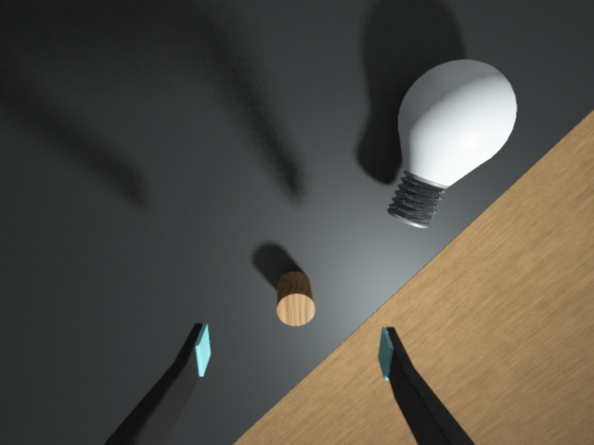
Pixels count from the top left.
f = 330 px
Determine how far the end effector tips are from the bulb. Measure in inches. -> 4.9
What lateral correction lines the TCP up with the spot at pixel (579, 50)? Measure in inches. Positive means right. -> 6.4
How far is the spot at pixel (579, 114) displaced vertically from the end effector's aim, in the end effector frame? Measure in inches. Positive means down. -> -4.0
